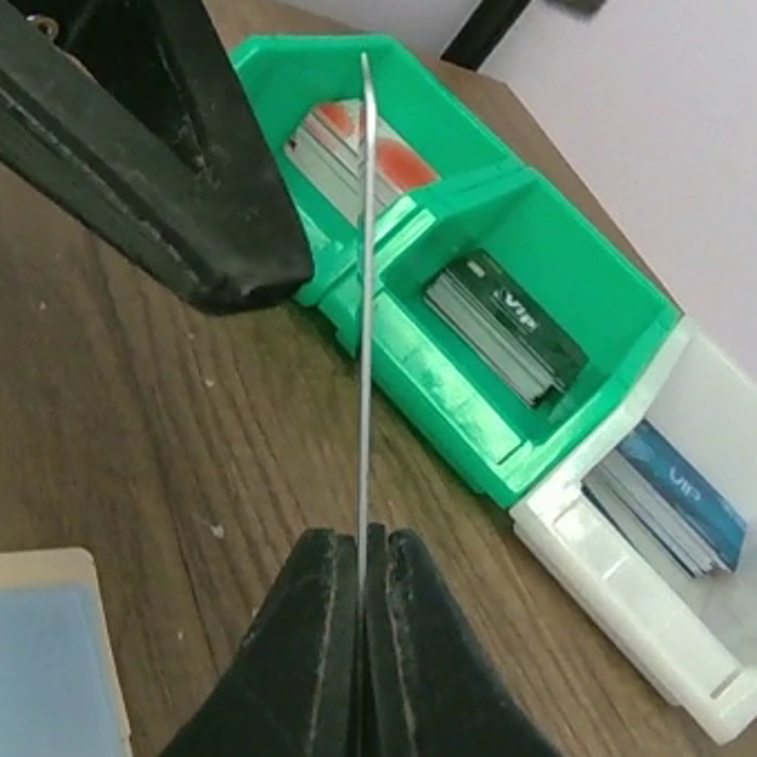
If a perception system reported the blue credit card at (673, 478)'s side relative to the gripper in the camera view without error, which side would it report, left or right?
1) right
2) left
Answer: 1)
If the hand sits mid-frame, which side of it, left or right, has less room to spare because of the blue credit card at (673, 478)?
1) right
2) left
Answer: 1)
